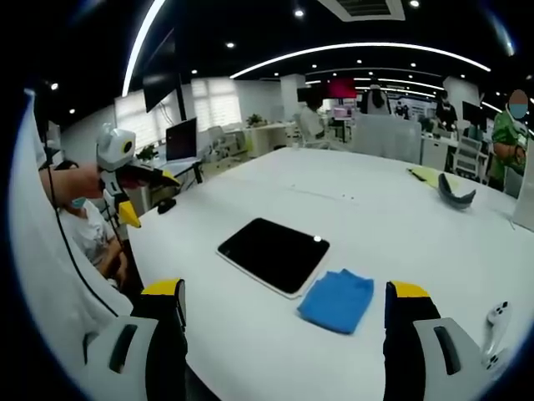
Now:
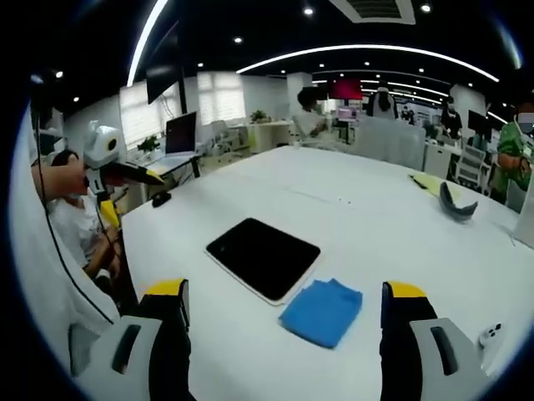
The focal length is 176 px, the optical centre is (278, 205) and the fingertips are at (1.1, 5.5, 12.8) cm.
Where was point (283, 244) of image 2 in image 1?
[293, 241]
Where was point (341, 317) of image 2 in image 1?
[355, 305]
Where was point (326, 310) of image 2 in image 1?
[340, 298]
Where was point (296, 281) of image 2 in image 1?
[309, 275]
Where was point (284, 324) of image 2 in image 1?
[302, 315]
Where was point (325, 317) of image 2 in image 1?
[340, 305]
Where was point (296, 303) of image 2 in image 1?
[312, 294]
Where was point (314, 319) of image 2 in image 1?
[330, 308]
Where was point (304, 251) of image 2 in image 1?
[314, 246]
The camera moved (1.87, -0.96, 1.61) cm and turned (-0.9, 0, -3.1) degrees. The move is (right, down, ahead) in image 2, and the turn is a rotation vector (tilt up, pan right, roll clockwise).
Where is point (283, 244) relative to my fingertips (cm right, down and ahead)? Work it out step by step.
Match in image 1: (293, 241)
Lens distortion: small
With the camera's turn undone = (293, 241) rotated by (0.9, 0, 3.1) degrees = (291, 239)
Shift in x = 291 - 283 = 8 px, too small to triangulate
Depth ~ 38.5 cm
Right of the camera ~ 1.0 cm
Down from the camera ~ 8.7 cm
From the fingertips = (right, down, depth) - fingertips = (1.0, 8.7, 38.5) - (1.1, 5.5, 12.8) = (-0.1, 3.2, 25.7) cm
Would closing now pinch that exact spot? no
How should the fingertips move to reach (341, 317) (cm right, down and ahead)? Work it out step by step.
Match in image 1: (355, 305)
Lens distortion: too large to triangulate
Depth ~ 21.9 cm
Right of the camera ~ 9.7 cm
Down from the camera ~ 17.4 cm
From the fingertips = (right, down, depth) - fingertips = (9.7, 17.4, 21.9) - (1.1, 5.5, 12.8) = (8.6, 11.9, 9.1) cm
Would closing now pinch that exact spot? no
